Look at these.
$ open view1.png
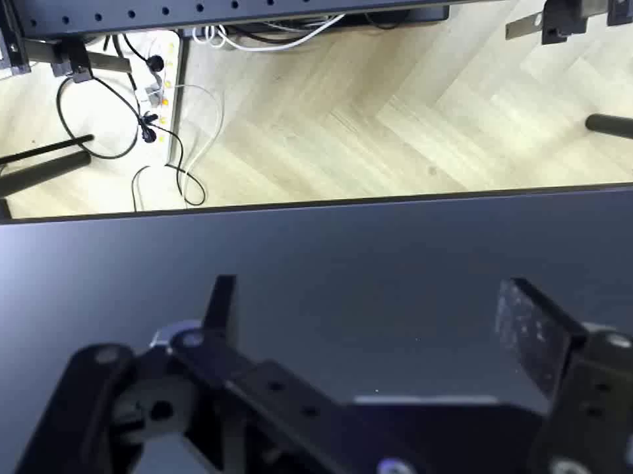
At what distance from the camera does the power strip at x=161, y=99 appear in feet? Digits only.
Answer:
4.1
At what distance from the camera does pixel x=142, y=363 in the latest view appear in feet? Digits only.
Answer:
0.4
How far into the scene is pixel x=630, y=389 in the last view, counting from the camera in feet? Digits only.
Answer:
0.3
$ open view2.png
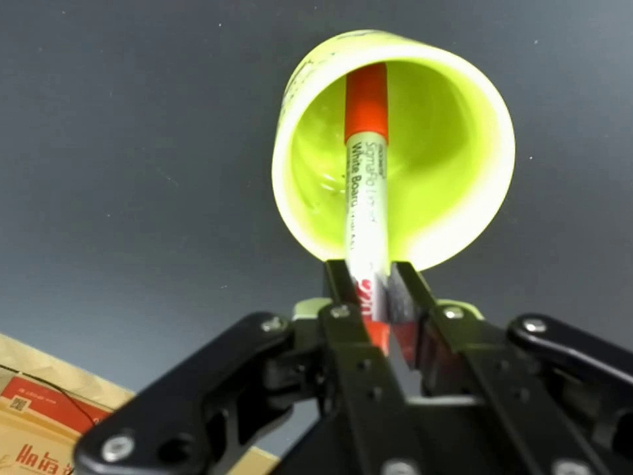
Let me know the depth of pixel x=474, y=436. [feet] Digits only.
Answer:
0.3
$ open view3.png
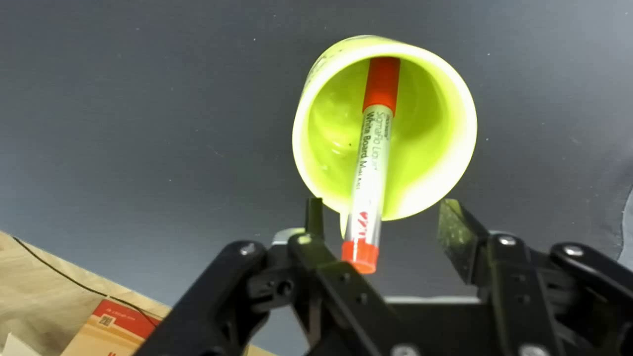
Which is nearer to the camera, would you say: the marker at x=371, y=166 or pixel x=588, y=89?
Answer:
marker at x=371, y=166
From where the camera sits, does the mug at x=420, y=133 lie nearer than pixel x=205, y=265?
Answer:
Yes
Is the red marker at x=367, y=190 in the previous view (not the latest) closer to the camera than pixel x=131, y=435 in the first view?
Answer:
No
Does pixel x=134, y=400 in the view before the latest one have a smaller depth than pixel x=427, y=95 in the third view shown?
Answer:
Yes
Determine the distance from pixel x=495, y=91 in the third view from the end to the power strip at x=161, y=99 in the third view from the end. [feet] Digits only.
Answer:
2.8
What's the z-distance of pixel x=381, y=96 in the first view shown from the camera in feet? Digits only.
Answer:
4.2
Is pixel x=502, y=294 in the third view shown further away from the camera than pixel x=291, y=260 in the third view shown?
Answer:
No
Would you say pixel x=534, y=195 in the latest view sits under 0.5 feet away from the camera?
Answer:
No
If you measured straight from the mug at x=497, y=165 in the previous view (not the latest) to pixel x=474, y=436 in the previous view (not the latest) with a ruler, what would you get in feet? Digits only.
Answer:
0.4
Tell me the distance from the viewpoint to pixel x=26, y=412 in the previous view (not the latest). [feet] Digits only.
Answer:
4.1
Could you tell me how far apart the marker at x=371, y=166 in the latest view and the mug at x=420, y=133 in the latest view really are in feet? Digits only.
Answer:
0.2
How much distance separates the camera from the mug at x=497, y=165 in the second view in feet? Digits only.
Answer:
0.6
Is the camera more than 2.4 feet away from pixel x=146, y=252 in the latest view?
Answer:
No
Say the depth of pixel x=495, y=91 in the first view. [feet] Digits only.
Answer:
4.1
